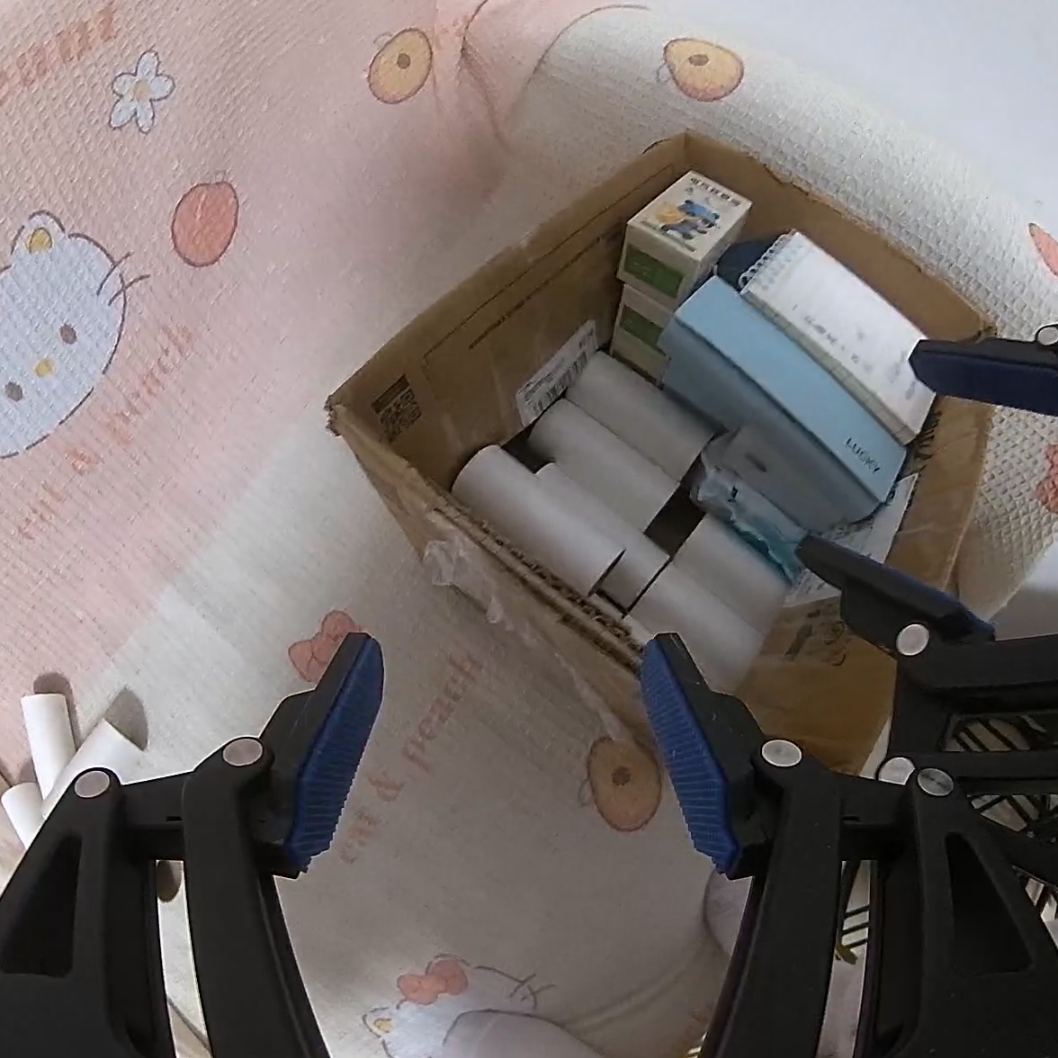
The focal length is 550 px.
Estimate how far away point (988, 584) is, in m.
0.320
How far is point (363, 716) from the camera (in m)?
0.100
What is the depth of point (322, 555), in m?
0.372
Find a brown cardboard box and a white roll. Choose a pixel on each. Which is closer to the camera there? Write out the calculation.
Brown cardboard box: at (434, 398), depth: about 24.6 cm
White roll: at (494, 483), depth: about 29.8 cm
Compare the depths: 24.6 < 29.8
Closer to the camera: brown cardboard box
